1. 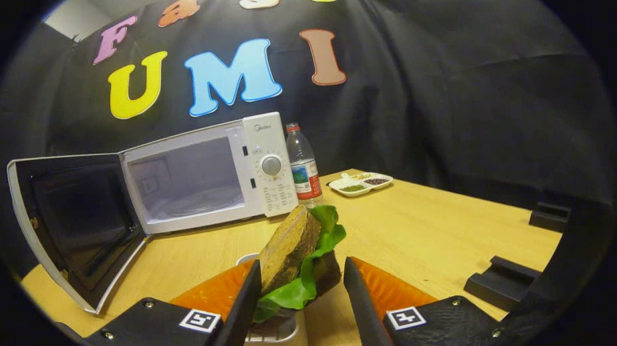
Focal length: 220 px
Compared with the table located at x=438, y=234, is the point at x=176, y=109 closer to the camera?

No

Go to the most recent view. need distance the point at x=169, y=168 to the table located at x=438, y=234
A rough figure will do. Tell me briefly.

That's roughly 22 in.

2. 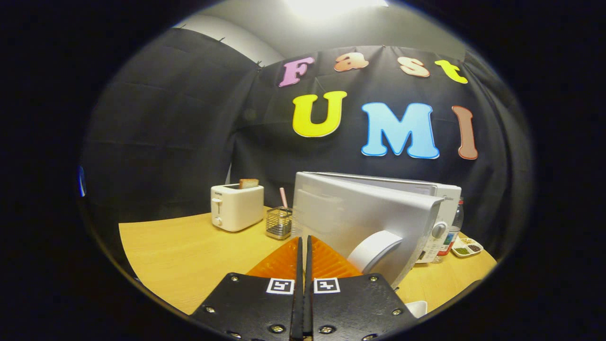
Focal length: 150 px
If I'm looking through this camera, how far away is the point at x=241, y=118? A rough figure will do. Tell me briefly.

That's 38 in.

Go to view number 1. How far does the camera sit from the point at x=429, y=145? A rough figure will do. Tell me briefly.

Maybe 28 in.

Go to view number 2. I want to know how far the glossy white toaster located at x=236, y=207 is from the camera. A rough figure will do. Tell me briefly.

Roughly 18 in from the viewpoint.

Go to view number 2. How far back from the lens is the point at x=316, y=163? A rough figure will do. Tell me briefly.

28 in from the camera.

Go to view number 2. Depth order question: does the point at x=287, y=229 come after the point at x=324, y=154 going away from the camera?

No

